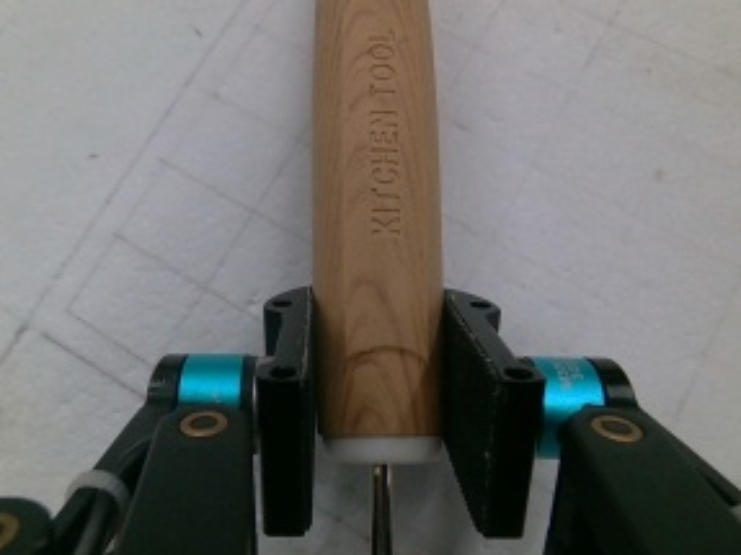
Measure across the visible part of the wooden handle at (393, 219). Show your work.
Physical span ≈ 2.0 cm
Opposite edges: (313, 219), (440, 219)
Apparent span = 440 − 313 = 127 px
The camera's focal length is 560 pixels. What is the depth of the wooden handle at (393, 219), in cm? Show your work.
Depth = focal length × physical span ÷ apparent span = 560 × 2.0 ÷ 127 = 8.8 cm
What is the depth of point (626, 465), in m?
0.061
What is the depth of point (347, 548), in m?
0.110
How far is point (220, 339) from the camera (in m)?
0.120
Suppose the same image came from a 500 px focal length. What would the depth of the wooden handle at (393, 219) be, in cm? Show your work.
Depth = focal length × physical span ÷ apparent span = 500 × 2.0 ÷ 127 = 7.9 cm
